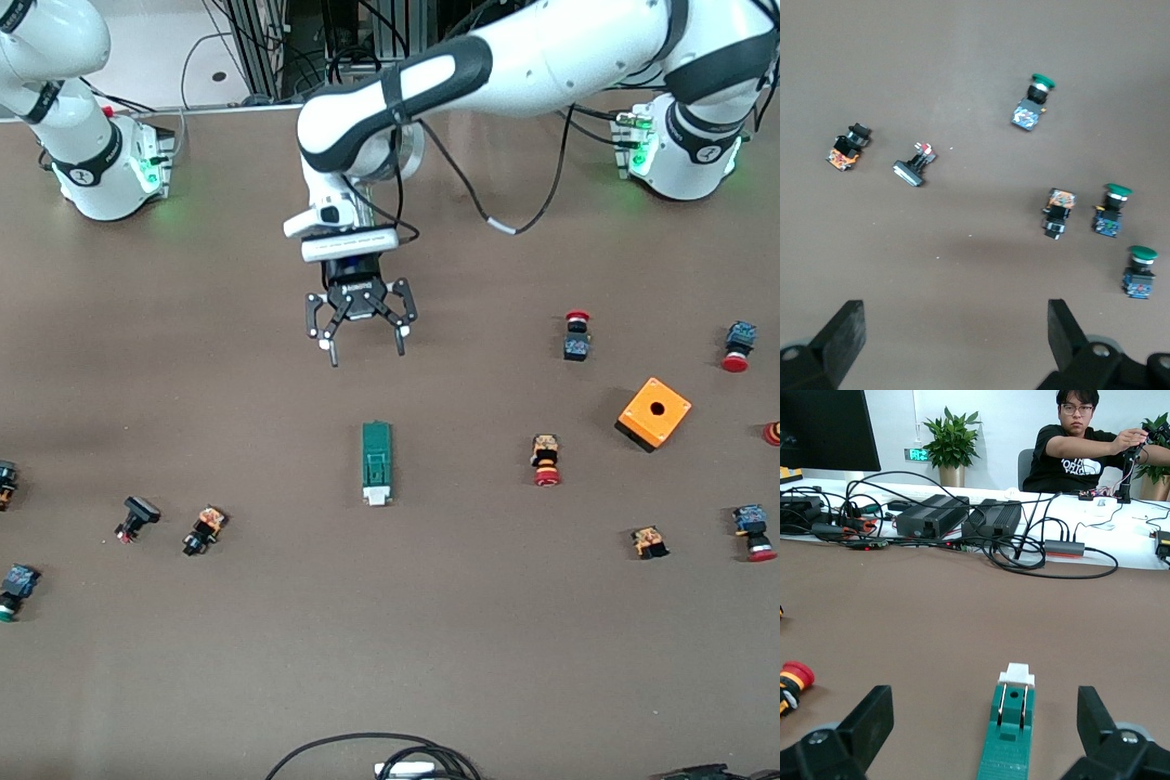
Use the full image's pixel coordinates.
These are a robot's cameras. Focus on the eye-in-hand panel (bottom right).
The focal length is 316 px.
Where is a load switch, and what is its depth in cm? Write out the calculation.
Position in the image: (1010, 731)
Endpoints: (989, 720), (1032, 724)
Apparent span = sqrt((1032 - 989)^2 + (724 - 720)^2) = 43 px
Actual span ≈ 4.3 cm
Distance = focal length * actual span / apparent span = 316 * 4.3 / 43 = 31.6 cm
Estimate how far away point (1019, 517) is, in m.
0.913
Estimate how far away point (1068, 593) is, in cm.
58.9
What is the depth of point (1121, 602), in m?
0.568
